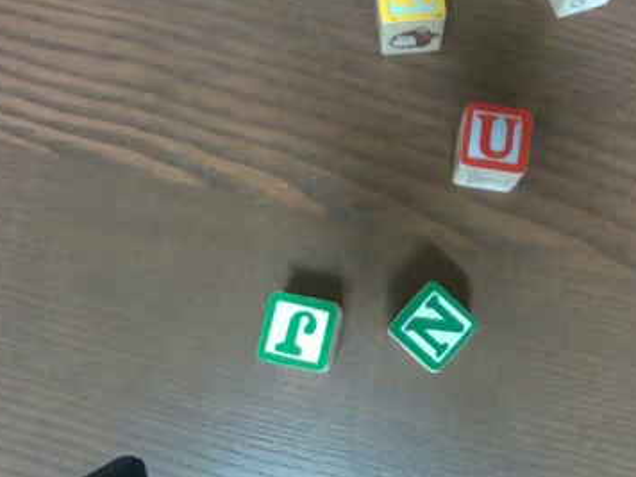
1. How far into the scene is the cube at [431, 327], counting from the camera (mm)? No need to be exact.
250
2. I'd like to know the width of the cube at [431, 327]. In mm, please. No need to be exact.
30
